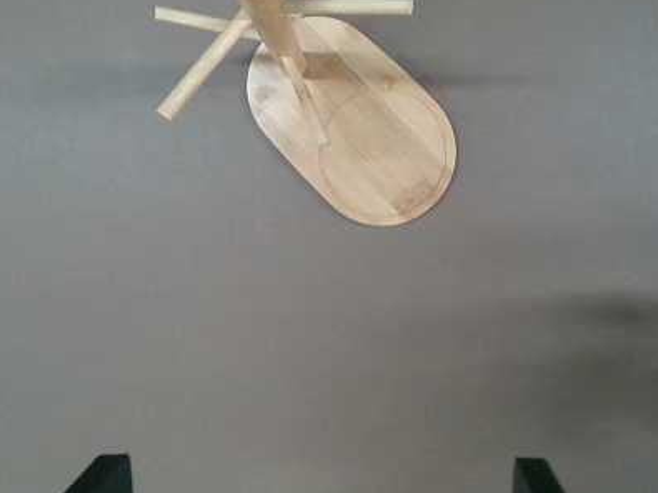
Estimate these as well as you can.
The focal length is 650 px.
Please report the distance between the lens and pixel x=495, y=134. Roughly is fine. Depth: 61 centimeters.
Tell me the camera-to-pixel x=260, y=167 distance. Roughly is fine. 62 centimeters from the camera.
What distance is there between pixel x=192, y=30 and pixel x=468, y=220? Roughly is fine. Around 32 centimeters, point to point.
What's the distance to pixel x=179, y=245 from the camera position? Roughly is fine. About 63 centimeters from the camera.
